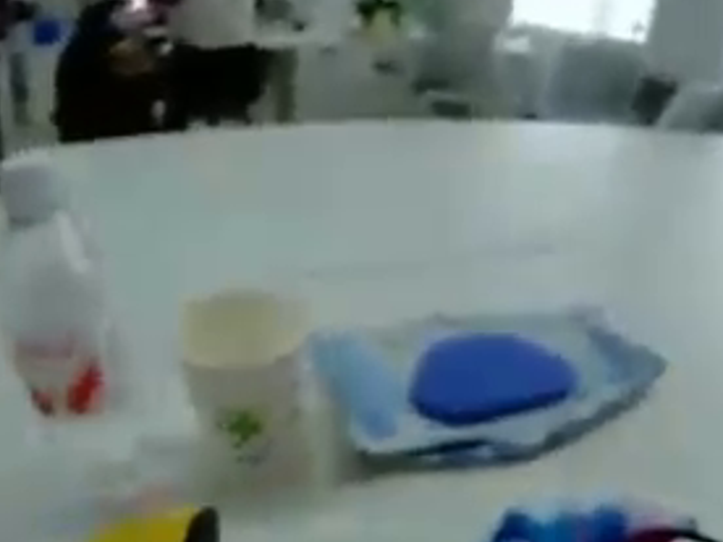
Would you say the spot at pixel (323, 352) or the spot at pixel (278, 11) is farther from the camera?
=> The spot at pixel (278, 11).
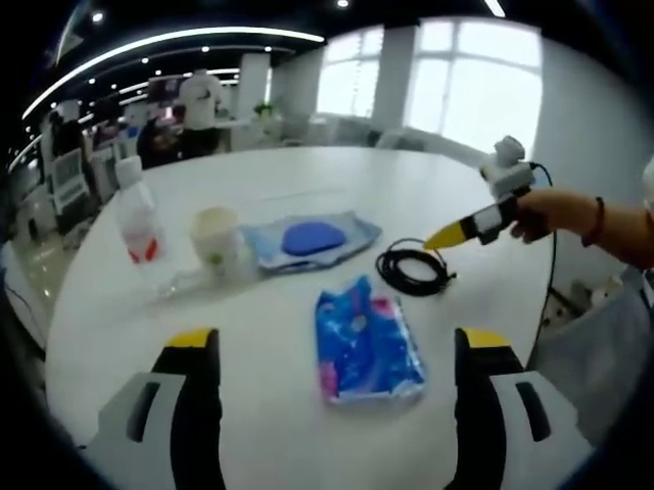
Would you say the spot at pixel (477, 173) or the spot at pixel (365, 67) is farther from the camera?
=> The spot at pixel (365, 67).
